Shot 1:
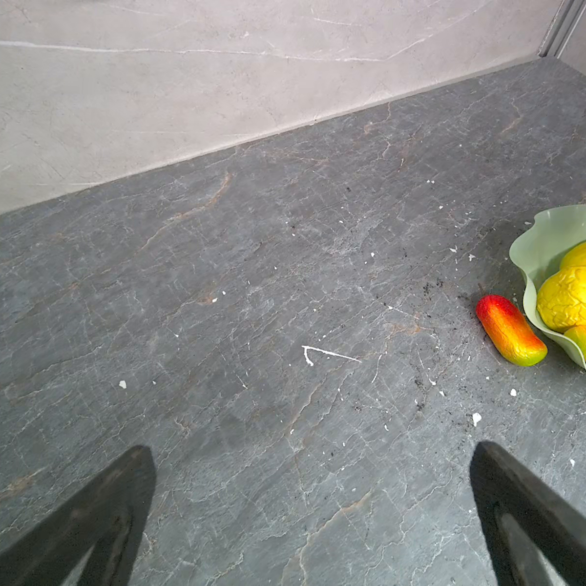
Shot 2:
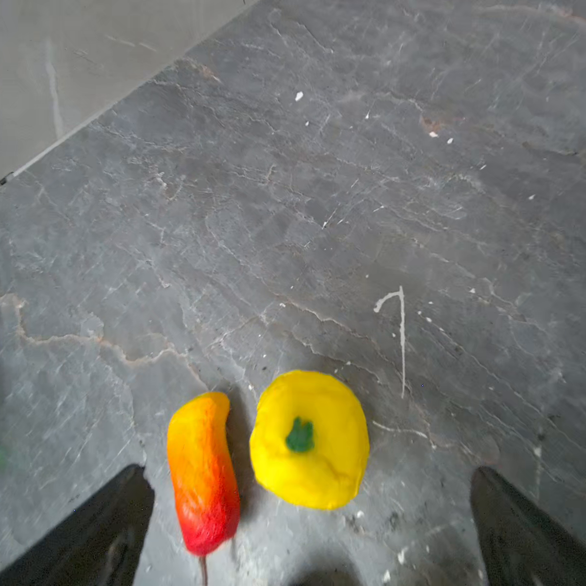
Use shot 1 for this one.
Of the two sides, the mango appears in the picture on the right.
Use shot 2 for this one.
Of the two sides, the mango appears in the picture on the left.
